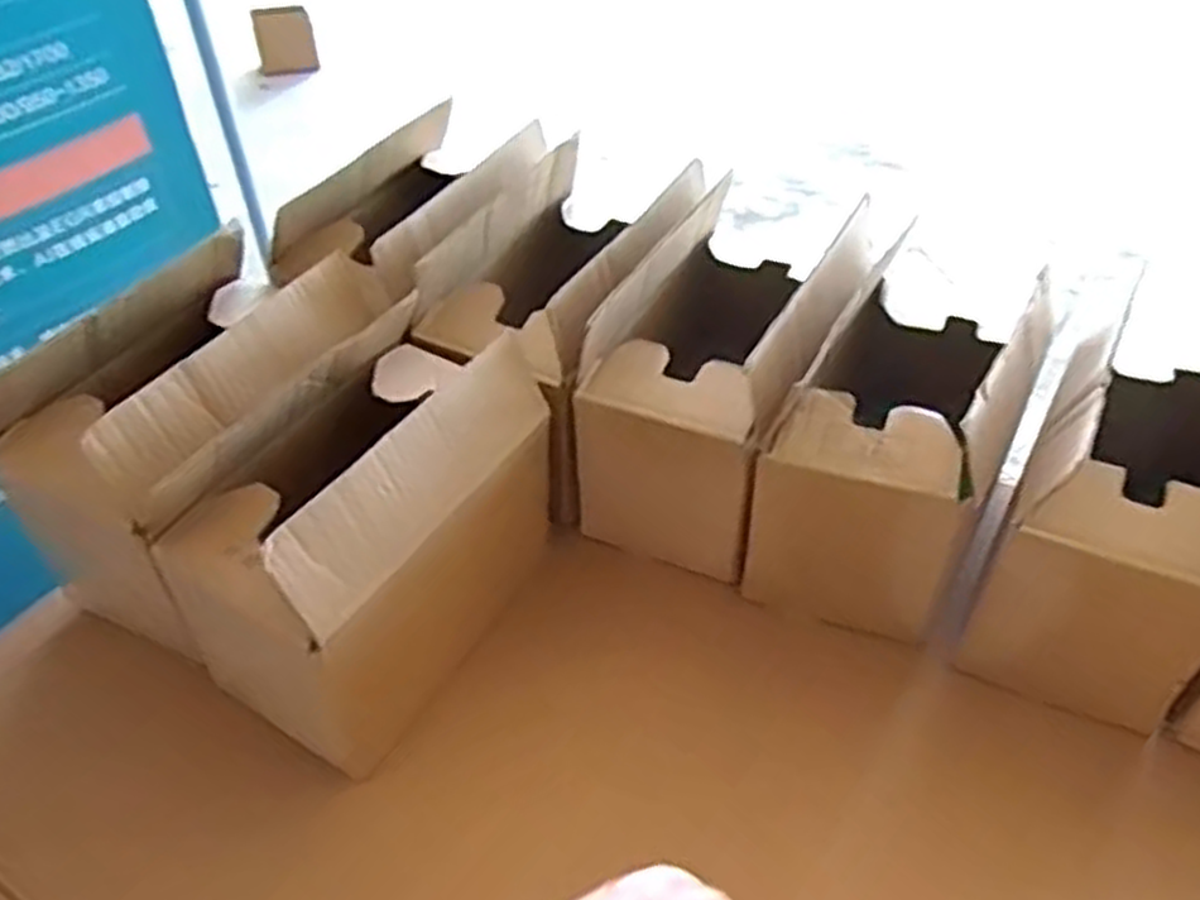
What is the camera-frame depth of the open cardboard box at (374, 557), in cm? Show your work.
Opposite edges: (179, 610), (547, 405)
True span parallel to the image plane: about 28.4 cm
Span in the image = sqrt((547 - 179)^2 + (610 - 405)^2) = 421 px
Focal length: about 940 px
Distance from the camera = focal length * true span / span in the image = 940 * 28.4 / 421 = 63.4 cm
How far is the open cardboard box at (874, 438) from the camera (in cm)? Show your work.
Opposite edges: (1039, 279), (886, 636)
True span parallel to the image plane: about 28.2 cm
Span in the image = sqrt((1039 - 886)^2 + (636 - 279)^2) = 388 px
Distance from the camera = focal length * true span / span in the image = 940 * 28.2 / 388 = 68.3 cm
